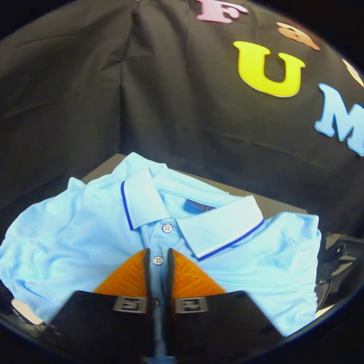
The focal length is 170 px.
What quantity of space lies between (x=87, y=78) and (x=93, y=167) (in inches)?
17.57

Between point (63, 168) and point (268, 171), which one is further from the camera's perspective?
point (268, 171)

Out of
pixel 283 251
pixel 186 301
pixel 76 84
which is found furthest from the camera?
pixel 76 84

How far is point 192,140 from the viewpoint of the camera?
729 millimetres

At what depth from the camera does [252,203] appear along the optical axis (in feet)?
0.65

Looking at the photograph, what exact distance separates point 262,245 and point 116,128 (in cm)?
70.5

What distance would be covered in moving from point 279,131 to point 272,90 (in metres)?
0.21

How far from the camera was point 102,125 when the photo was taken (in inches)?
23.09

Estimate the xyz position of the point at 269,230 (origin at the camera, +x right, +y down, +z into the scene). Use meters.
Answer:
(0.109, 0.065, 0.175)

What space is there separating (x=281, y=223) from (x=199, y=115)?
24.07 inches

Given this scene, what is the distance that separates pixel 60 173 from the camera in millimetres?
541

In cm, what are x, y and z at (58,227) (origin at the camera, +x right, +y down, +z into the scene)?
(-14.2, 6.0, 14.6)

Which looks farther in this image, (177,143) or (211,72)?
(177,143)

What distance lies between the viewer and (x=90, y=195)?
0.621ft

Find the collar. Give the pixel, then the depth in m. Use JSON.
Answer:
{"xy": [219, 227], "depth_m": 0.171}

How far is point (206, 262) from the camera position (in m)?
0.14

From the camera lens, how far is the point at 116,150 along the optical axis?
70.5 centimetres

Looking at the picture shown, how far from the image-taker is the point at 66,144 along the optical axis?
50.8cm
